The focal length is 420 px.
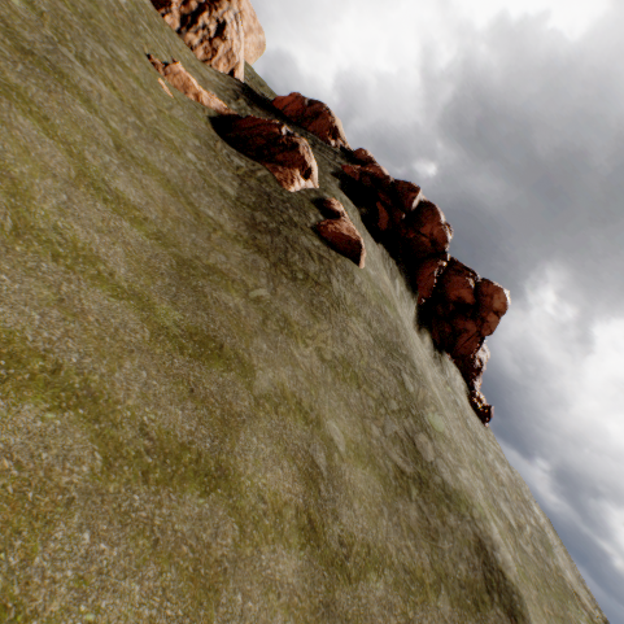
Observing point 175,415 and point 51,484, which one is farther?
point 175,415

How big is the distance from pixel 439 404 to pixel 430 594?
1047 cm

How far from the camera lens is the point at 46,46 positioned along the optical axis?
506 inches

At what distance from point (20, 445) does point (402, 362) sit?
16514 millimetres

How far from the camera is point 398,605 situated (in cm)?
1074

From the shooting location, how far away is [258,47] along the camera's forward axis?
2554 inches

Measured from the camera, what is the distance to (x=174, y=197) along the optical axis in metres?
14.2

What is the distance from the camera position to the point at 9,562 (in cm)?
489

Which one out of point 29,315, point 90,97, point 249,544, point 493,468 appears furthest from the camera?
point 493,468

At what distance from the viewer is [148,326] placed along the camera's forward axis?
922 centimetres

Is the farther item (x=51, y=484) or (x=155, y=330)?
(x=155, y=330)

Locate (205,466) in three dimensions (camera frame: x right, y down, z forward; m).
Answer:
(-2.05, 3.02, 8.24)

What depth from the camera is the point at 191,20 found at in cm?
3000

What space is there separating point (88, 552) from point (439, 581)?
11.3m

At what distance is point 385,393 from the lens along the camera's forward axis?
17.3 meters

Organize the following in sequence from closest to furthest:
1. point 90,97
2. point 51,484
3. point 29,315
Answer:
point 51,484 < point 29,315 < point 90,97

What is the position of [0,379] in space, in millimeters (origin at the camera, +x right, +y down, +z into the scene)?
(-4200, 924, 5964)

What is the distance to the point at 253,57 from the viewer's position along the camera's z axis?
6474 centimetres

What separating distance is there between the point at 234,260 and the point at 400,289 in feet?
53.7

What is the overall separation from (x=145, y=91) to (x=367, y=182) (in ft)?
52.4

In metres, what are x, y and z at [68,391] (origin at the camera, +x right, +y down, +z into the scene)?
(-3.74, 1.23, 6.70)

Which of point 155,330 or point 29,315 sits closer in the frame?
point 29,315

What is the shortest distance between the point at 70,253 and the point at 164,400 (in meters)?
3.41
